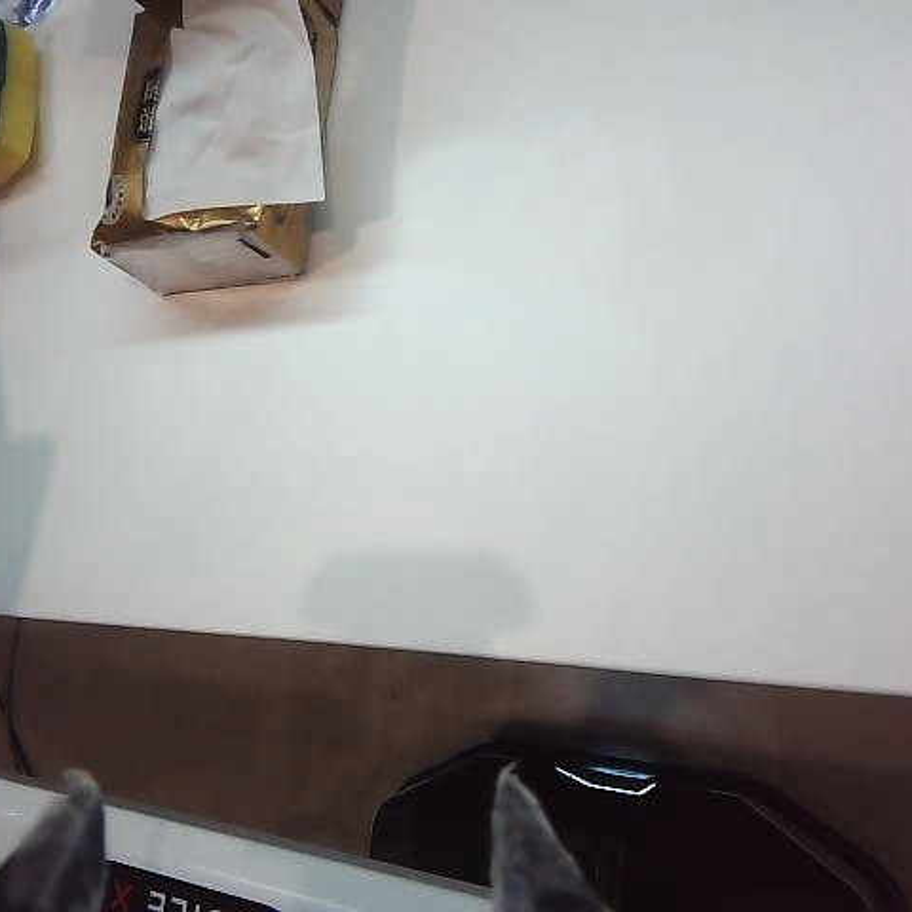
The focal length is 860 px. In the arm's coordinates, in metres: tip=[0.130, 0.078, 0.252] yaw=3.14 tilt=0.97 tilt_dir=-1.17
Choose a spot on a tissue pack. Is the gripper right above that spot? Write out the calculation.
Tissue pack: pixel (209, 152)
Where the gripper would land: (860, 749)
Gap right in the image ≈ -0.184 m
Gap up in the image ≈ 0.259 m
Image right, in the arm's axes = (cos(yaw), sin(yaw)) = (cos(3.14), sin(3.14)) = (-1.000, 0.002)
Image up, in the arm's axes = (-sin(yaw), cos(yaw)) = (-0.002, -1.000)
Move = gap right × image right + gap up × image up = -0.184 × (-1.000, 0.002) + 0.259 × (-0.002, -1.000) = (0.183, -0.259) m
Target = tip + move = (0.130, 0.078) + (0.183, -0.259) = (0.313, -0.181) m
Length of the move = √(0.183² + (-0.259)²) = 0.317 m
Lined up (within 0.02 m)? 0.317 ≥ 0.02, so no
